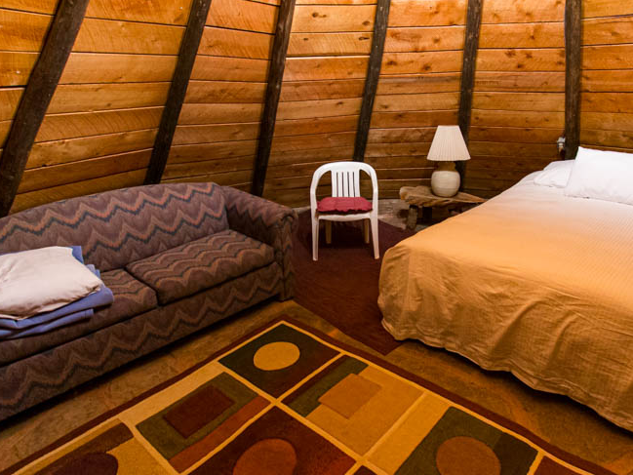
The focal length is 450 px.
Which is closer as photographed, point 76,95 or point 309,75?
point 76,95

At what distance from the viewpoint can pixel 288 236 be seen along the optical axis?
8.59 ft

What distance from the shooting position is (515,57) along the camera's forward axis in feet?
10.1

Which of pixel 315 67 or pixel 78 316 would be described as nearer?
pixel 78 316

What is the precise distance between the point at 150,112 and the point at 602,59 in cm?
291

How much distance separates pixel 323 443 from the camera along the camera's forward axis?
1.67m

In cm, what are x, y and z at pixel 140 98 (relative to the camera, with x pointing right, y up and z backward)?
(-99, 79, -267)

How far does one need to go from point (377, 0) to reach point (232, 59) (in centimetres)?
102

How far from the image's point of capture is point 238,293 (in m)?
2.47

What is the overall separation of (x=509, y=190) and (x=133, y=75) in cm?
244

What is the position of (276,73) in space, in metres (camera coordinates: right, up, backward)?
(-0.26, 1.10, -3.05)

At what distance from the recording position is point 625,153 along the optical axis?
2.82 meters

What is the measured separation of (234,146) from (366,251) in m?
1.27

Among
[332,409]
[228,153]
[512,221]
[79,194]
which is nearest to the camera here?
[332,409]

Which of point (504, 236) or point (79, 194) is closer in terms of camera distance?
point (504, 236)

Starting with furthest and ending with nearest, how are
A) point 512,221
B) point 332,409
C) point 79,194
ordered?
point 79,194
point 512,221
point 332,409

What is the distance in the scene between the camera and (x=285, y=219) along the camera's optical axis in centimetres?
257

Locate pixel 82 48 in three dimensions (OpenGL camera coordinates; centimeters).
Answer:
(-106, 87, -217)

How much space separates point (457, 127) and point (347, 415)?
2423 millimetres

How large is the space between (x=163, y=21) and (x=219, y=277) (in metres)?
1.33

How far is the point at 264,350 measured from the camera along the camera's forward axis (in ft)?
7.36

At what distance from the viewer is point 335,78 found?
329cm

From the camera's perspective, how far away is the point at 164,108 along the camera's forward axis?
2879mm
